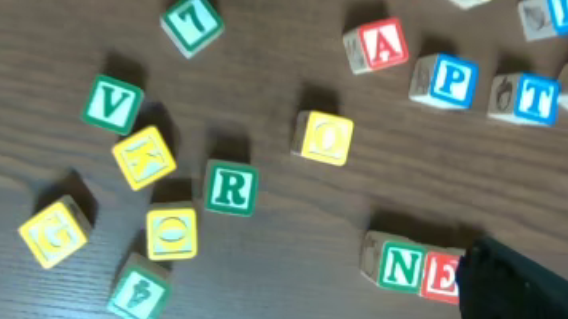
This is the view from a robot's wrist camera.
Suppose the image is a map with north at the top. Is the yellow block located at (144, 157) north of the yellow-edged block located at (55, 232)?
Yes.

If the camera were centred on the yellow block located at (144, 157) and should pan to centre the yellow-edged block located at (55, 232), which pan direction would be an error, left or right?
Right.

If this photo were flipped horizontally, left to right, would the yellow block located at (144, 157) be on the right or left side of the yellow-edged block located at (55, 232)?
Left.

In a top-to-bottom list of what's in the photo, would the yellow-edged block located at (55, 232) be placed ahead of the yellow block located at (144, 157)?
No.

